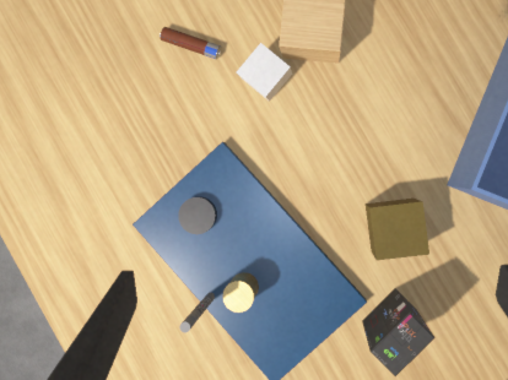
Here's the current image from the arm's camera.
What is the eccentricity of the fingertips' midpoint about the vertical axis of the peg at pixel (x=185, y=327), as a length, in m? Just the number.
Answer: 0.10
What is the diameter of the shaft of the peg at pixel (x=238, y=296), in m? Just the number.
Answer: 0.02
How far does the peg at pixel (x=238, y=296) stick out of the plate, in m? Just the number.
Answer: 0.03
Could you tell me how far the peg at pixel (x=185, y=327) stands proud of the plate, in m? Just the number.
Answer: 0.07
